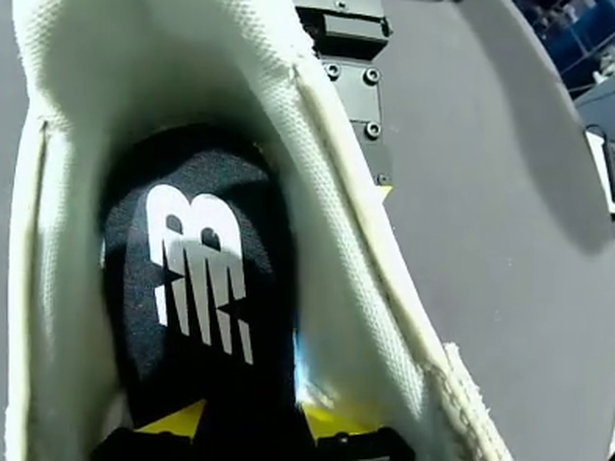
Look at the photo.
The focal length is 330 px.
Prompt: What's the distance to pixel (113, 274) from the camera position? A rough figure will do. Tell me briefly.
Response: Maybe 92 mm.

Prompt: What's the distance to pixel (216, 227) from the camera position? A rough figure will do. Tell me briefly.
Response: Maybe 100 mm.

Prompt: What's the distance to pixel (532, 246) from the camera position? A rough figure will do. Tell me briefly.
Response: Maybe 180 mm.

Prompt: What's the distance to pixel (49, 127) from the camera position? A rough figure will do. Tell me briefly.
Response: Maybe 50 mm.

Prompt: What's the distance to pixel (381, 64) from the camera position? A rough figure will do. Tell me briefly.
Response: Maybe 184 mm.

Prompt: What's the distance to pixel (193, 125) from the camera position? A rough figure will do. Tell me briefly.
Response: Maybe 103 mm.

Prompt: Give the depth of pixel (384, 111) relative to the camera. A rough figure will do. Tell me briefly.
Response: Looks like 175 mm.

Prompt: If you measured straight from pixel (532, 246) to pixel (193, 125) with a ruler, what would you get? A rough figure will do. Tell me briefly.
Response: About 204 mm, straight-line.

